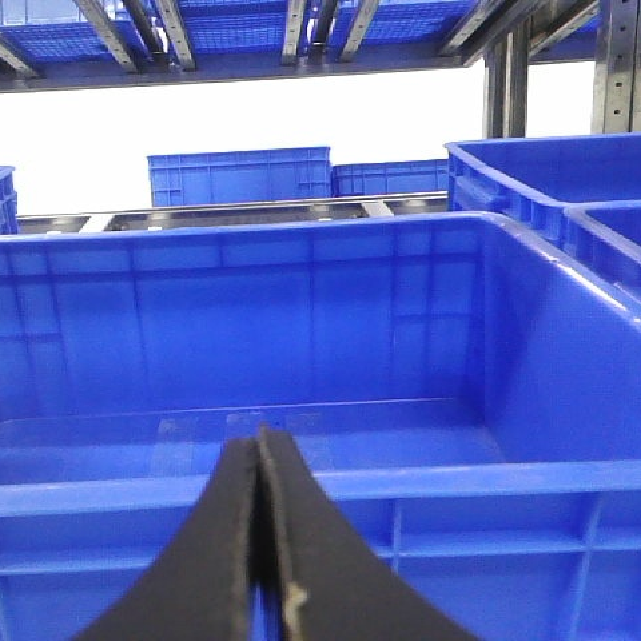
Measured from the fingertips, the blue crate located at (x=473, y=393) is 0.44 meters away.
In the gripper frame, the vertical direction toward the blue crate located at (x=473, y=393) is down.
